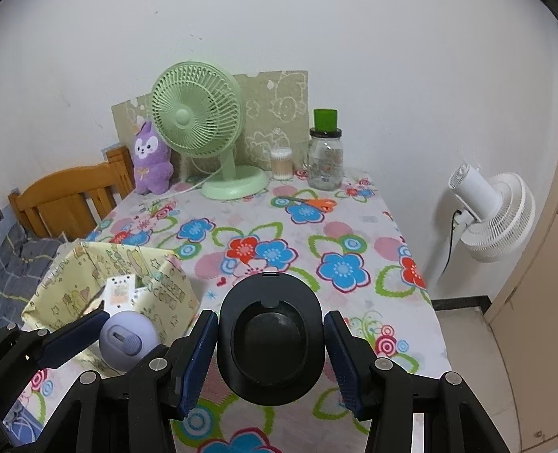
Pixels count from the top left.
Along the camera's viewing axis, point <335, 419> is 18.4 cm out.
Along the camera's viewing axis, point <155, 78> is 55.8 cm out.
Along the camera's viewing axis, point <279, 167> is 62.8 cm out.
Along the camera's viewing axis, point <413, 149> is 63.4 cm out.
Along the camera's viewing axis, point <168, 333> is 23.7 cm out.
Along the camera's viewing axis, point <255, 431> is 17.7 cm out.
